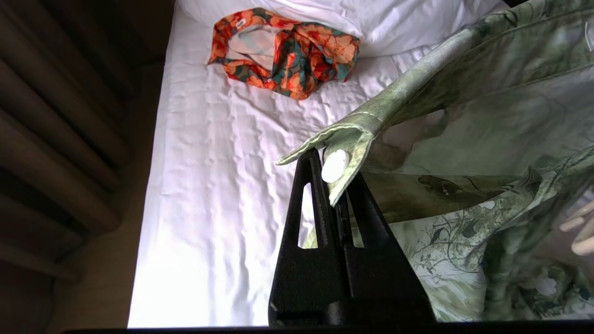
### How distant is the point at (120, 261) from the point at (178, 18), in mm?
roughly 979 millimetres

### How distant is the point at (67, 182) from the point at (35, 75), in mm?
roughly 386 millimetres

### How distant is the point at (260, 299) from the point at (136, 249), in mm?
roughly 921 millimetres

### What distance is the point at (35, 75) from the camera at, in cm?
roughly 103.0 centimetres

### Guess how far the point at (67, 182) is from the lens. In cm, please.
roughly 105.7 centimetres

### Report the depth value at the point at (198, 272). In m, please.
roughly 0.576 metres

